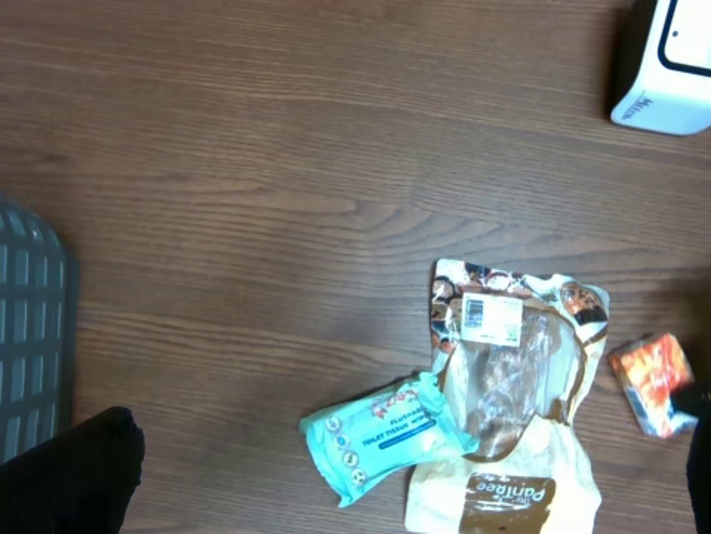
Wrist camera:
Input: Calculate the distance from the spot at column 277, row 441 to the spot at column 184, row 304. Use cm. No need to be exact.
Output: 14 centimetres
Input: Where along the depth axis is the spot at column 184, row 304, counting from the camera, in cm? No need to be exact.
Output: 41 centimetres
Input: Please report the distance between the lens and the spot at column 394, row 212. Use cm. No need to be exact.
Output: 42 centimetres
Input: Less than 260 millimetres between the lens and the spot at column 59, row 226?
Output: nope
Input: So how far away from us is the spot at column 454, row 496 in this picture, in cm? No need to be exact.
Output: 37 centimetres
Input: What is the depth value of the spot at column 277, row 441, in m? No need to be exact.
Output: 0.40 metres
